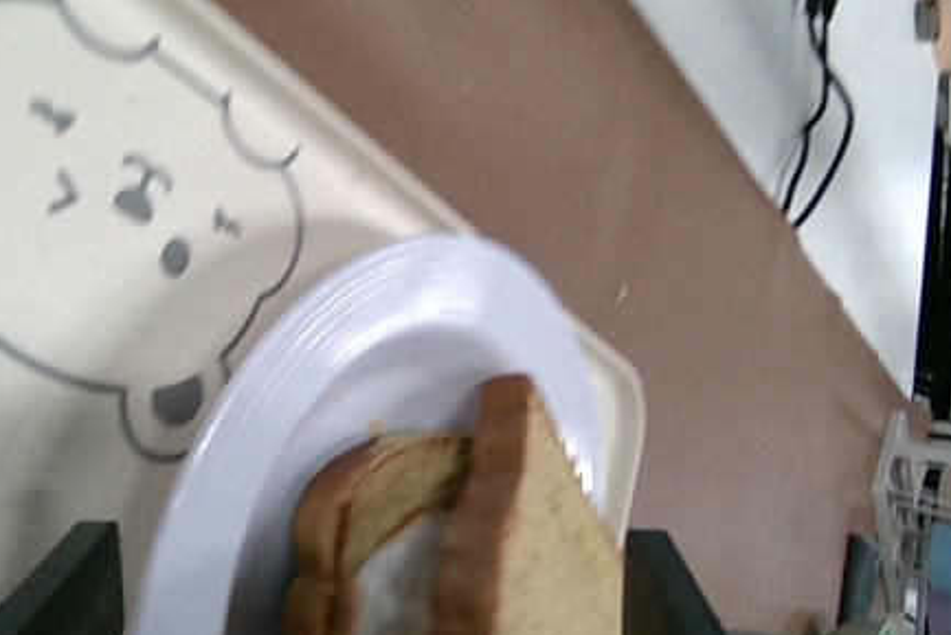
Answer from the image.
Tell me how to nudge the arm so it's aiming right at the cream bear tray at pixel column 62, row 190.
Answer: left: 78mm, up: 74mm
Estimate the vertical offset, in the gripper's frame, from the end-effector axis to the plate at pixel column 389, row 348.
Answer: up: 24mm
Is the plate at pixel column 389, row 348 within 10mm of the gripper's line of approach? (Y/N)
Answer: N
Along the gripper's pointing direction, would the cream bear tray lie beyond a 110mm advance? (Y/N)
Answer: N
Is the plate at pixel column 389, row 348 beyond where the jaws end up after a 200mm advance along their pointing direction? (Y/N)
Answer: N
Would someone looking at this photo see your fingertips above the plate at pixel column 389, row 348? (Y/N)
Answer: N
